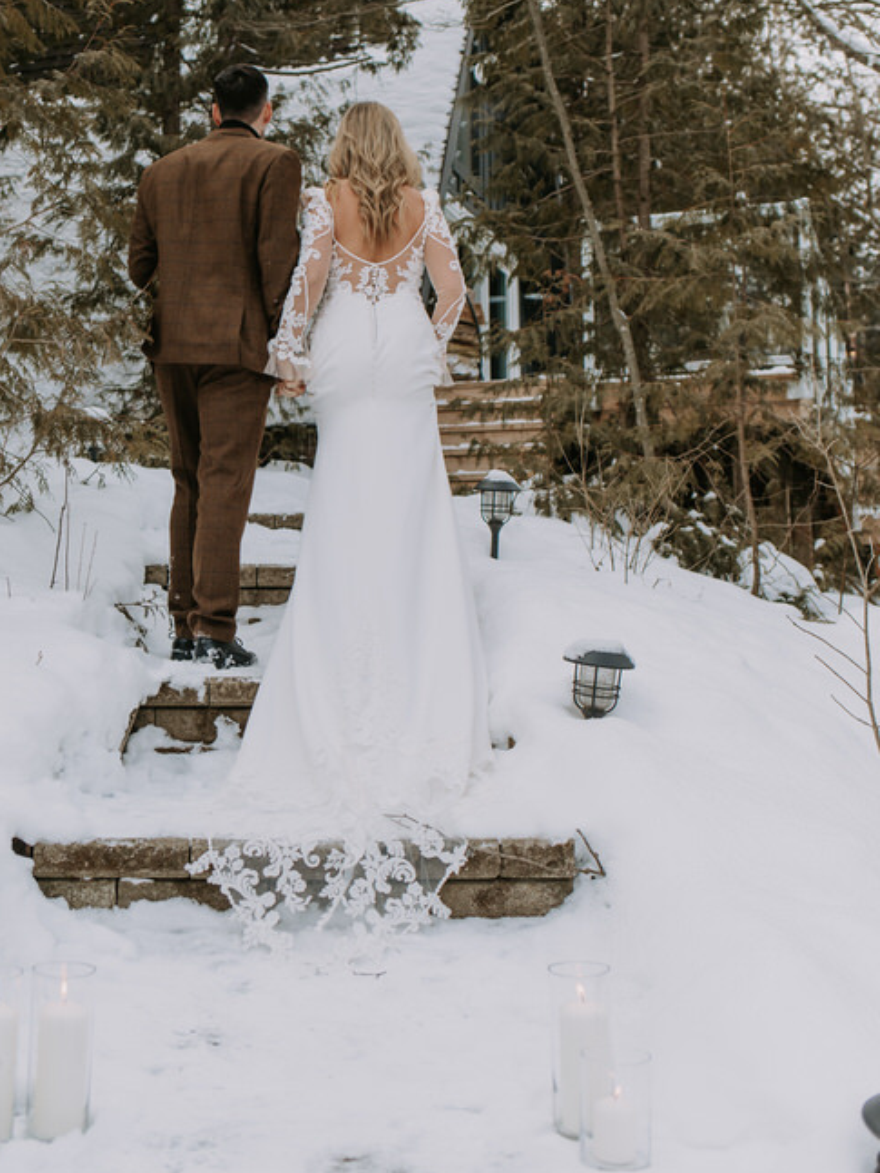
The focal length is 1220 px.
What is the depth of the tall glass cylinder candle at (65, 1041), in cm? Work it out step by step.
Opposite edges: (63, 963), (56, 1138)
Actual span: about 27.2 cm
Span in pixels = sqrt((63 - 56)^2 + (1138 - 963)^2) = 175 px
Distance = focal length * actual span / span in pixels = 1220 * 27.2 / 175 = 189.6 cm
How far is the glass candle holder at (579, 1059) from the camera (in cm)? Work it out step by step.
Opposite edges: (573, 961), (576, 1139)
Actual span: about 28.5 cm
Span in pixels = sqrt((576 - 573)^2 + (1139 - 961)^2) = 178 px
Distance = focal length * actual span / span in pixels = 1220 * 28.5 / 178 = 195.3 cm
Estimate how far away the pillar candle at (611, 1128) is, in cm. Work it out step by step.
Opposite edges: (618, 1087), (618, 1169)
Actual span: about 12.4 cm
Span in pixels = 1169 - 1087 = 82 px
Distance = focal length * actual span / span in pixels = 1220 * 12.4 / 82 = 184.5 cm
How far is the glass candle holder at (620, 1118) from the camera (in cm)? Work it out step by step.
Opposite edges: (627, 1051), (625, 1170)
Actual span: about 17.8 cm
Span in pixels = sqrt((627 - 625)^2 + (1170 - 1051)^2) = 119 px
Distance = focal length * actual span / span in pixels = 1220 * 17.8 / 119 = 182.5 cm
